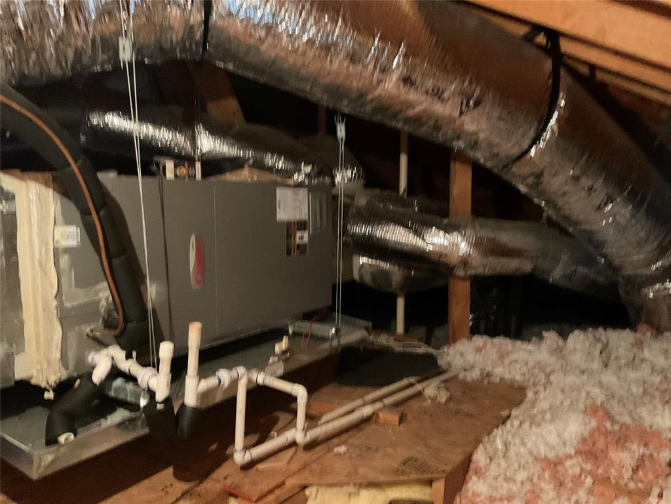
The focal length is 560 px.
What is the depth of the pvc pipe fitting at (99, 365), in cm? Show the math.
Edges: (98, 350), (98, 385)
True span ≈ 8.6 cm
Span in the image = 385 - 350 = 35 px
Depth = focal length · true span / span in the image = 560 · 8.6 / 35 = 137.6 cm
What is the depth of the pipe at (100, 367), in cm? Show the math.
Edges: (98, 350), (98, 385)
True span ≈ 8.5 cm
Span in the image = 385 - 350 = 35 px
Depth = focal length · true span / span in the image = 560 · 8.5 / 35 = 136.0 cm
